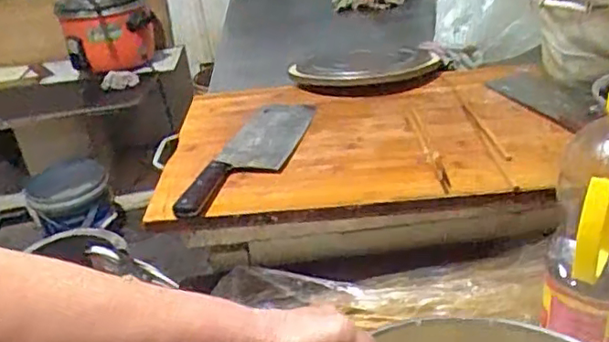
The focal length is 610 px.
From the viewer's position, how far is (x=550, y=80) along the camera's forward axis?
0.911m

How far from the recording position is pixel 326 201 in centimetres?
71.2

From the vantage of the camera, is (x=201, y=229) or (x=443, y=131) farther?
(x=443, y=131)

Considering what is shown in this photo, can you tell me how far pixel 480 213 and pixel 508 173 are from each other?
0.059 metres

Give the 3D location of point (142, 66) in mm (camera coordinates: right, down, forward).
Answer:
(-529, -341, 1972)

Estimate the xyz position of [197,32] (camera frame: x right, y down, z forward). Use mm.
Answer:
(-382, -493, 2155)

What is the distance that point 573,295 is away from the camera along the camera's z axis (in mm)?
568

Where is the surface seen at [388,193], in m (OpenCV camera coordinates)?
(0.097, 0.026, 0.702)

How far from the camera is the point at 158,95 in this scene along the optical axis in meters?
1.958

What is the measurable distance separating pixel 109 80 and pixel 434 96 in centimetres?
126.7

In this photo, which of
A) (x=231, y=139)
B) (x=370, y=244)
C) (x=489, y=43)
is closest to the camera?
(x=370, y=244)

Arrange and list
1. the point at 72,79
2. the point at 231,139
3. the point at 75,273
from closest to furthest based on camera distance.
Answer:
1. the point at 75,273
2. the point at 231,139
3. the point at 72,79

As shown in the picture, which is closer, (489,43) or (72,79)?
(489,43)

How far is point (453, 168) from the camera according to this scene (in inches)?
29.21

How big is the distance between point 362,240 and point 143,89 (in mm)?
1386

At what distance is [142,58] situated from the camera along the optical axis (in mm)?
1985

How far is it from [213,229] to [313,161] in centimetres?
16.4

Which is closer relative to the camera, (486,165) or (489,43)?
(486,165)

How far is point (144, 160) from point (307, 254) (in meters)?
1.273

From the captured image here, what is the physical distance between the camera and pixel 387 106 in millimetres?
921

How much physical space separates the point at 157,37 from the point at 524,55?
4.772 feet

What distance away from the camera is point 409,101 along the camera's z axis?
0.930 metres

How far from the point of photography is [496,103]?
2.900 feet
